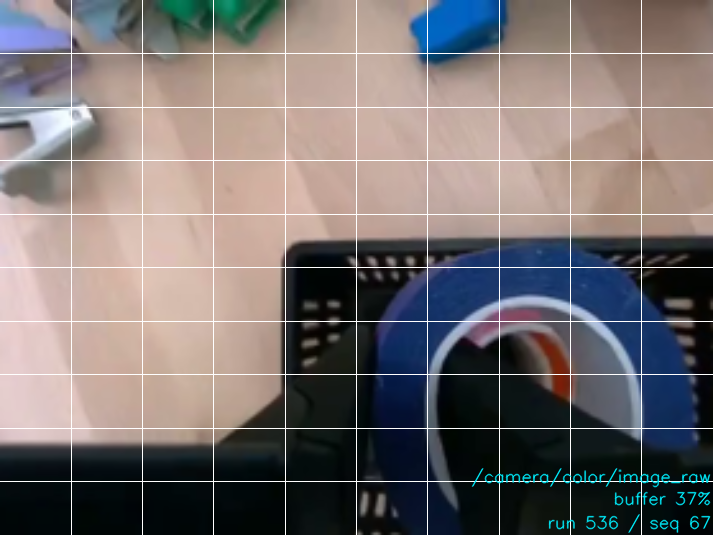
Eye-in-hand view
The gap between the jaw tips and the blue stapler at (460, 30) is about 0.148 m.
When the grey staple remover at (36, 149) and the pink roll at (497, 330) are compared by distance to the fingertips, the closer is the pink roll.
